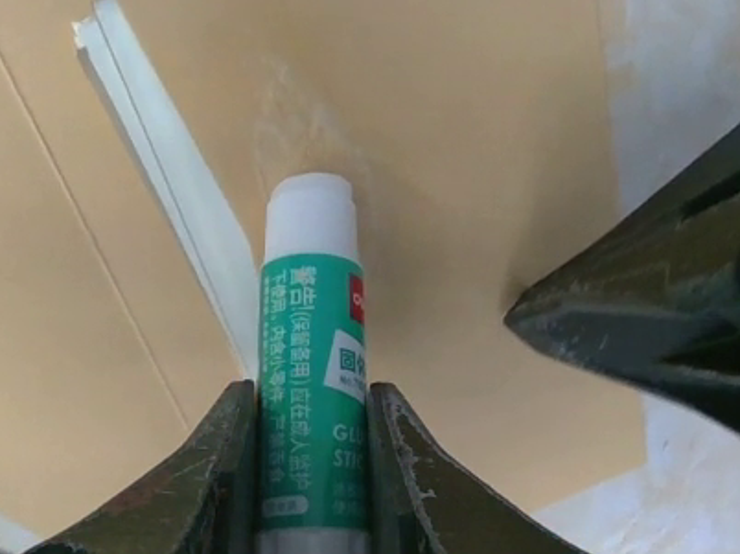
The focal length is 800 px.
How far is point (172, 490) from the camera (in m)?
0.092
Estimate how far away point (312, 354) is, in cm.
13.1
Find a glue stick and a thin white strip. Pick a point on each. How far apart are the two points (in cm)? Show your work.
Glue stick: pixel (313, 466), depth ≈ 12.2 cm
Thin white strip: pixel (205, 223), depth ≈ 15.8 cm
Difference in the image plane ≈ 4.6 cm
Depth difference = 15.8 − 12.2 = 3.6 cm
Total distance = √(difference in the image plane² + depth difference²) = √(4.6² + 3.6²) = 5.8 cm
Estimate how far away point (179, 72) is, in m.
0.144
